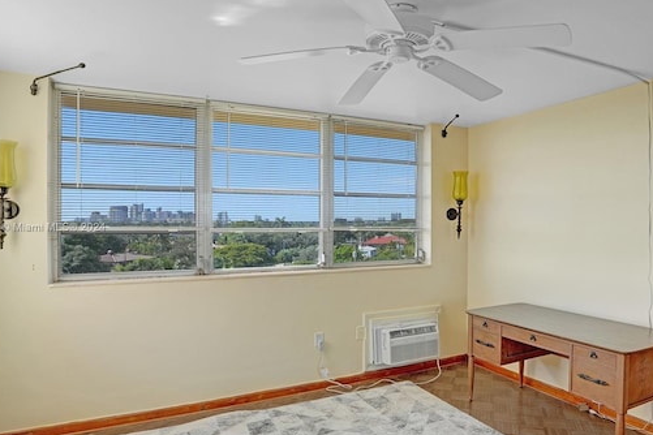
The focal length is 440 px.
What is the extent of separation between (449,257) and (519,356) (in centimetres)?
131

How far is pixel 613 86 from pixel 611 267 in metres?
1.29

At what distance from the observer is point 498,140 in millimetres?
4045

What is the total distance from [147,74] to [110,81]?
13.1 inches

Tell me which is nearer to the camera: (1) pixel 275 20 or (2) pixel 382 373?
(1) pixel 275 20

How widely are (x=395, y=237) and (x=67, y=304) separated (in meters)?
2.74

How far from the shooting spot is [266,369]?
352 centimetres

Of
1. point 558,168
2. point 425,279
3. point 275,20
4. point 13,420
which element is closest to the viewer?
point 275,20

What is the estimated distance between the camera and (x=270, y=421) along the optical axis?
304 cm

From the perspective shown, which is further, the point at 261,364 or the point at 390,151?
the point at 390,151

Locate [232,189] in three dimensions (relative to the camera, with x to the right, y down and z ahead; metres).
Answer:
(-0.75, -0.22, 3.60)

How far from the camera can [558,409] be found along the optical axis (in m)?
3.14

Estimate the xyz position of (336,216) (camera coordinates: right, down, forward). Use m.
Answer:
(0.10, 0.00, 4.00)

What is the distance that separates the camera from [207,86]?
125 inches

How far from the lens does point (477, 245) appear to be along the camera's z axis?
14.0 ft

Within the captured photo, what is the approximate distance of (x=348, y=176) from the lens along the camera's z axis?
4052mm

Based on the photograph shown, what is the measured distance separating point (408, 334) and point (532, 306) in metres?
1.09

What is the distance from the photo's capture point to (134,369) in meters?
3.15

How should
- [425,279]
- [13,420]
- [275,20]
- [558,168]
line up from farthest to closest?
1. [425,279]
2. [558,168]
3. [13,420]
4. [275,20]

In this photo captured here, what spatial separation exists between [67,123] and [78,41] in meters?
0.92

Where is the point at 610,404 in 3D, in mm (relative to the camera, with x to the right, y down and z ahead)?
(1586, 1044, 2303)

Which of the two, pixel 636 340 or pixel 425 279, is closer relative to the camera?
pixel 636 340

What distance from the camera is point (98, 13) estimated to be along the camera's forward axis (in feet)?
6.93
